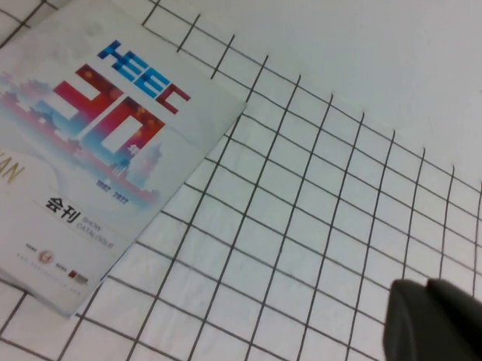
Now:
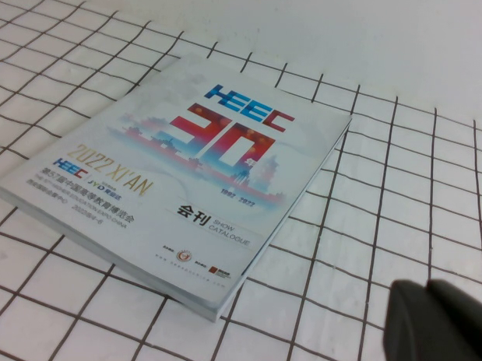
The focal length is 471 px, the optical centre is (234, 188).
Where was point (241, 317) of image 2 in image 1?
[95, 314]
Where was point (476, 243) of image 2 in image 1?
[320, 248]
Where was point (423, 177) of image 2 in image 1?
[296, 175]
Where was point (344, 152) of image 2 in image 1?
[232, 139]
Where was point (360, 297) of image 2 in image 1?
[206, 297]
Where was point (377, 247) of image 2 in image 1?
[234, 248]
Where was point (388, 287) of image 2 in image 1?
[233, 288]
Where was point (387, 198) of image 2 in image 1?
[257, 196]
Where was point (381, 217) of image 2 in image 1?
[246, 217]
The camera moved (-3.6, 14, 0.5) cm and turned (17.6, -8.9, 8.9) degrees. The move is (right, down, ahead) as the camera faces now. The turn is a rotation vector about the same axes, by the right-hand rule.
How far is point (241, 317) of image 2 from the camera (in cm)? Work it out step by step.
Same point in image 1: (95, 314)
Lens distortion: small
Corrected for the turn = (95, 314) rotated by (-17.6, 8.9, -8.9) degrees = (193, 499)
Disparity in y = 499 − 317 = 182 px
Pixels from centre = 499 − 188 = 311 px
Depth = (focal length × move down − pixels from centre × move ahead) ÷ disparity = (471 × 14 − 311 × 0.5) ÷ 182 = (6594 − 155.5) ÷ 182 = 6438.5 ÷ 182 = 35.4 cm
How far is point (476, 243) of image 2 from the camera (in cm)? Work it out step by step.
Same point in image 1: (320, 248)
Lens distortion: small
Corrected for the turn = (320, 248) rotated by (-17.6, 8.9, -8.9) degrees = (432, 390)
Disparity in y = 390 − 243 = 147 px
Pixels from centre = 390 − 188 = 202 px
Depth = (focal length × move down − pixels from centre × move ahead) ÷ disparity = (471 × 14 − 202 × 0.5) ÷ 147 = (6594 − 101) ÷ 147 = 6493 ÷ 147 = 44.2 cm
